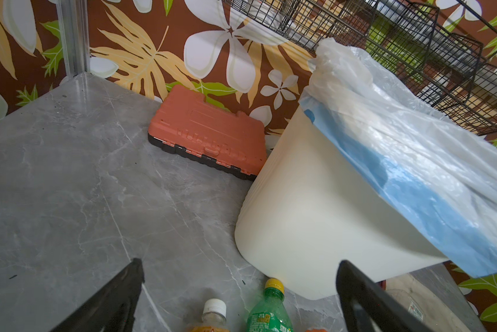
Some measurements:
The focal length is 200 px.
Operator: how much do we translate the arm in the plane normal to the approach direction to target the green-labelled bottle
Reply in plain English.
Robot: Jog 41 mm to the right and 190 mm down.
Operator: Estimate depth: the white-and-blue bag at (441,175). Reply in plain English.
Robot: About 129 mm.
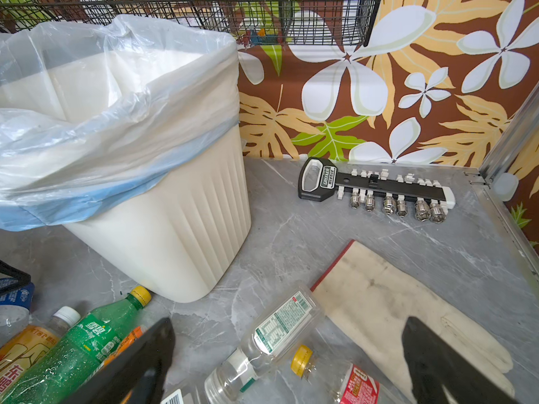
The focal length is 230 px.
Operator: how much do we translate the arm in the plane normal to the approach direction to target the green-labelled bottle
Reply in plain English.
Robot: Jog 266 mm to the left and 199 mm down.
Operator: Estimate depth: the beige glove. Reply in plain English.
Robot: About 345 mm.
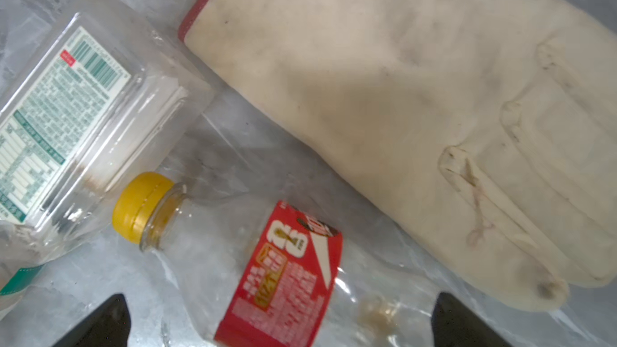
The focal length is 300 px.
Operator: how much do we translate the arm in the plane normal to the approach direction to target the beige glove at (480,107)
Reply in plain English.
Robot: Jog 102 mm to the right and 33 mm up.
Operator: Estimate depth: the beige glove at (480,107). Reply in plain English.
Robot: About 149 mm.
